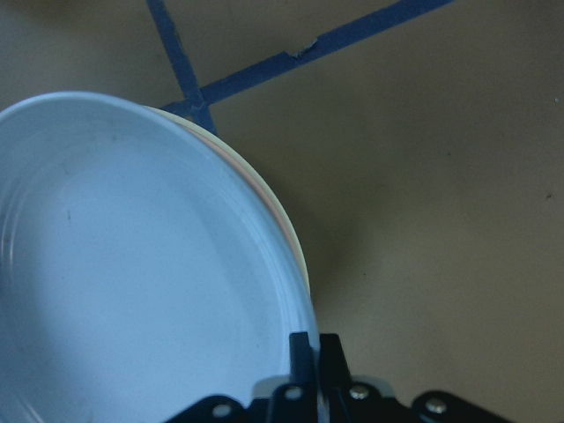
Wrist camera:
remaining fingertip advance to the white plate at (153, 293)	0.04 m
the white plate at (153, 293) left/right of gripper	left
